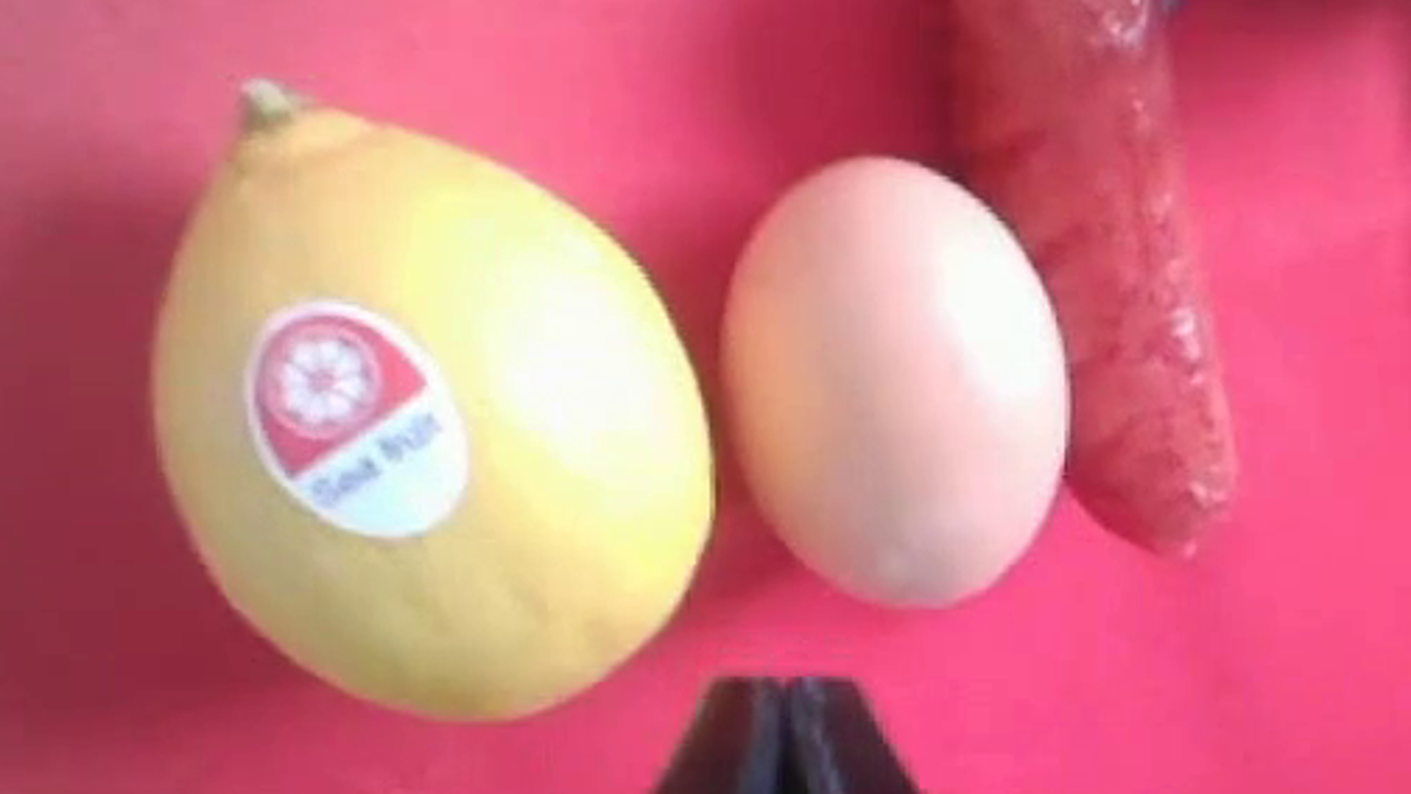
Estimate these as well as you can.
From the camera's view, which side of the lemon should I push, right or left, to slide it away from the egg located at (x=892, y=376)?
Right.
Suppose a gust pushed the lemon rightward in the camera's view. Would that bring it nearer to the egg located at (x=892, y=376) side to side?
Yes.
